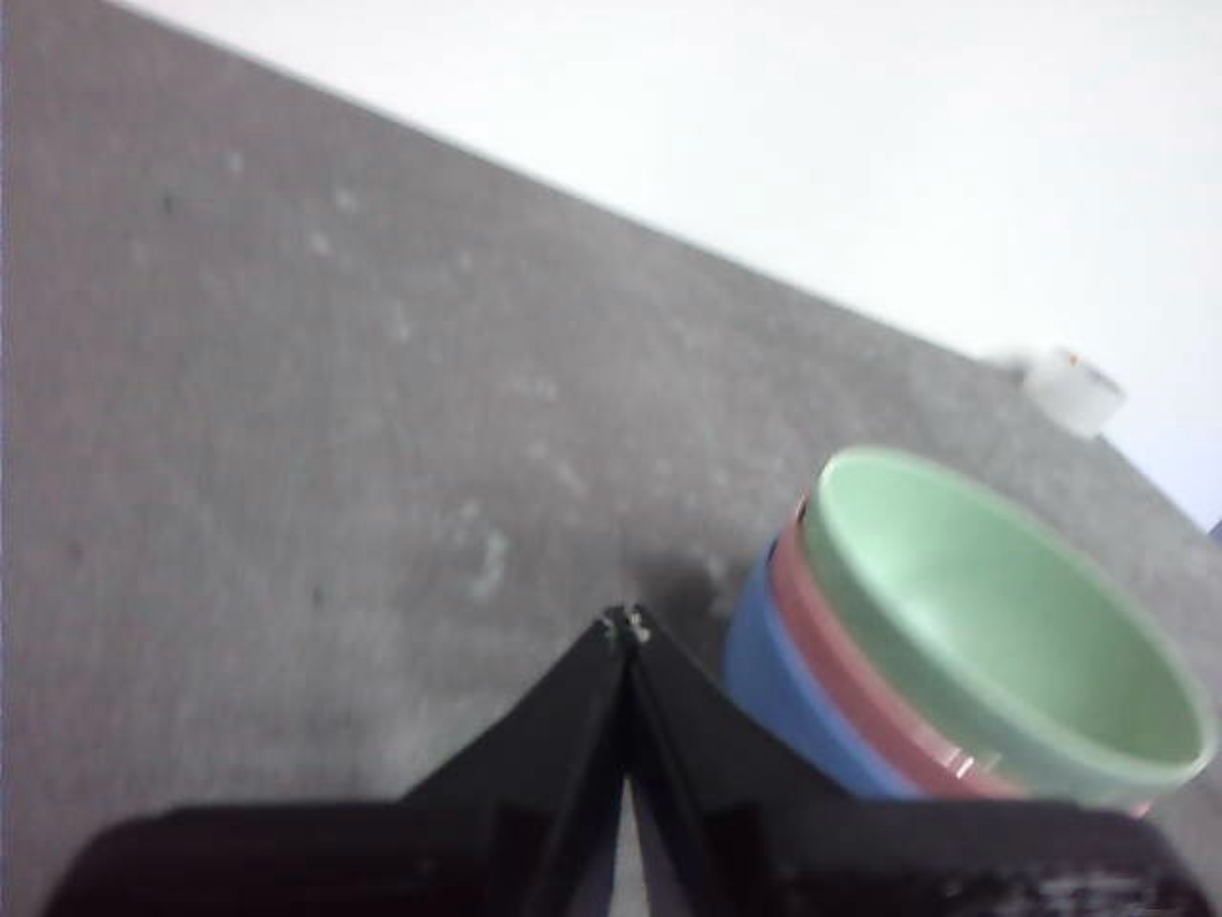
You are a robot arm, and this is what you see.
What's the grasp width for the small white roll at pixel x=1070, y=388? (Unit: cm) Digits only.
7.6
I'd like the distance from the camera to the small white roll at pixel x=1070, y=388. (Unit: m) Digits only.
1.052
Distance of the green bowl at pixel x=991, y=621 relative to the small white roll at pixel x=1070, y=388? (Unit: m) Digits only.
0.801
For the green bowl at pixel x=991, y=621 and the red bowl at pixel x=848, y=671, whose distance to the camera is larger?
green bowl
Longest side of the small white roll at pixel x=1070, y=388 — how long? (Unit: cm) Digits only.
11.9
